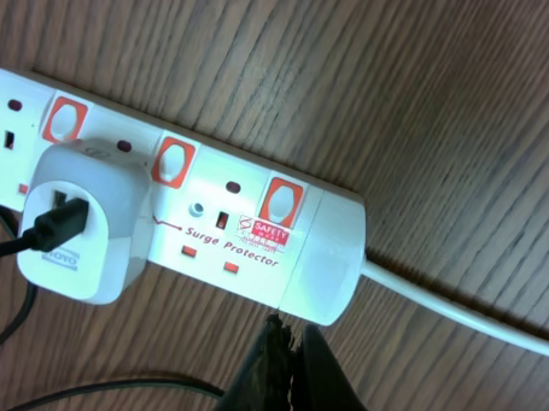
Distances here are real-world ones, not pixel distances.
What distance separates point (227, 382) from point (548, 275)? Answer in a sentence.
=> A straight line from point (227, 382) to point (548, 275) would be 0.196 meters long.
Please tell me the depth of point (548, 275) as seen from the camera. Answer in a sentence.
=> In camera coordinates, point (548, 275) has a depth of 0.199 meters.
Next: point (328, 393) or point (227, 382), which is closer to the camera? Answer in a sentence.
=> Between point (328, 393) and point (227, 382), the one that comes first in depth is point (328, 393).
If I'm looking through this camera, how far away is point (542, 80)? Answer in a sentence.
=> Point (542, 80) is at a depth of 0.174 meters.
